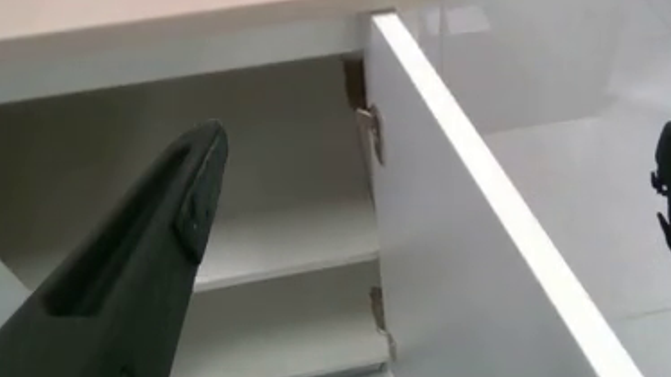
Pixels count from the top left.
Given the swung-out cabinet door at (499, 279) and the point at (643, 316), return the one closer to the camera.
The swung-out cabinet door at (499, 279), I think.
Camera-wise, the point at (436, 288) or the point at (133, 33), which is closer?
The point at (133, 33) is nearer.
Can you see whether the point at (619, 173) or the point at (418, 368) is farther from the camera?
The point at (619, 173) is further.
Between the swung-out cabinet door at (499, 279) and the point at (643, 316), how far is it, in cm?
Estimated: 82.9 cm.
quick q: the point at (458, 343) farther from cam than the point at (575, 192)? Yes or no?
no
